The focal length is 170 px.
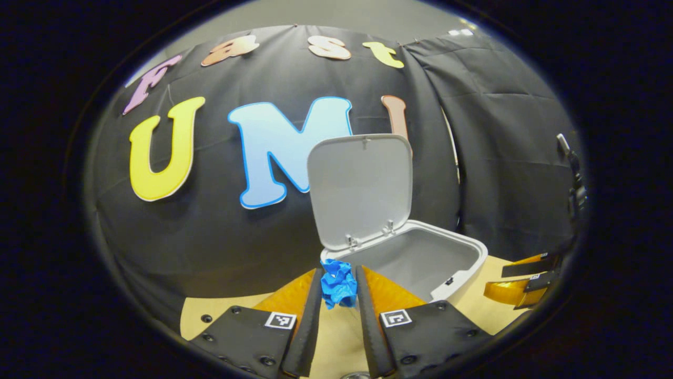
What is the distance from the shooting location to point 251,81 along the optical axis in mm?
363

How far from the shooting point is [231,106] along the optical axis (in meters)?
0.352

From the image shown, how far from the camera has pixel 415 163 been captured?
2.020 ft

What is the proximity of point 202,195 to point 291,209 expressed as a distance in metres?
0.262

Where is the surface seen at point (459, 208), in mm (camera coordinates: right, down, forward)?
(671, 88, 750)

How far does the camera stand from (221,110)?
34.2cm

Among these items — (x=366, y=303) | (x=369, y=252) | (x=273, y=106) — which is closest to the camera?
(x=366, y=303)

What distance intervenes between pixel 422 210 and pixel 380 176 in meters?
0.480

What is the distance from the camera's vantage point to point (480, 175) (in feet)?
1.686

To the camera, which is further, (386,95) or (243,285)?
(386,95)

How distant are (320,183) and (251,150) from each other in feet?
0.893

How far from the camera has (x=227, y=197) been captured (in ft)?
1.248

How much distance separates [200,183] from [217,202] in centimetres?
8.2

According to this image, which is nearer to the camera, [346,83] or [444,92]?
[346,83]

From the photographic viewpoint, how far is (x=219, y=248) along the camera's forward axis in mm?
375

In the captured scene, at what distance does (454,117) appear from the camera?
568 mm

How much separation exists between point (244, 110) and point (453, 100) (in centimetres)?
87.2

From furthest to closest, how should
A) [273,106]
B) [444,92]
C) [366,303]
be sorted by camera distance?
[444,92] → [273,106] → [366,303]

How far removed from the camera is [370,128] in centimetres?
52.8

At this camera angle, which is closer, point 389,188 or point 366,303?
point 366,303

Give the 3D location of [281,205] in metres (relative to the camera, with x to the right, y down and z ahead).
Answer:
(-0.154, 0.032, 0.436)

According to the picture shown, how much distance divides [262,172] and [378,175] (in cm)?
29.7

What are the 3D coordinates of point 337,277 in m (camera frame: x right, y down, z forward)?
(0.000, 0.075, 0.121)
